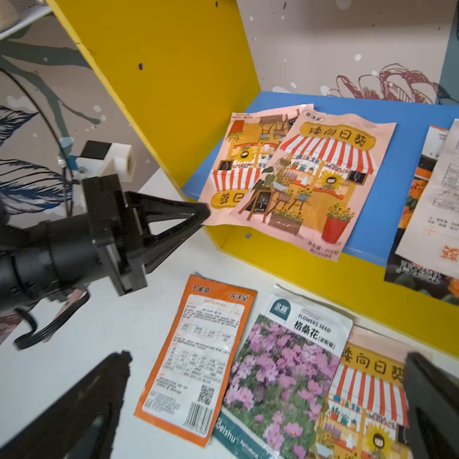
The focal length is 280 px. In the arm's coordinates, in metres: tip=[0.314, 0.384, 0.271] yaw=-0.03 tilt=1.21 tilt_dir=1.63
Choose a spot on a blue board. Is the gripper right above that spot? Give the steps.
Blue board: at (369, 243)
Going straight down, the gripper lands at: (324, 440)
Error right in the picture ≈ 0.066 m
Error up in the picture ≈ 0.112 m
Picture right, in the arm's axes = (cos(yaw), sin(yaw)) = (cos(-0.03), sin(-0.03)) = (1.000, -0.030)
Picture up, in the arm's axes = (-sin(yaw), cos(yaw)) = (0.030, 1.000)
Move = error right × picture right + error up × picture up = 0.066 × (1.000, -0.030) + 0.112 × (0.030, 1.000) = (0.069, 0.110) m
Goal = tip + move = (0.314, 0.384) + (0.069, 0.110) = (0.383, 0.494) m
Distance to move = √(0.069² + 0.110²) = 0.130 m
Lined up (within 0.02 m)? 0.130 ≥ 0.02, so no
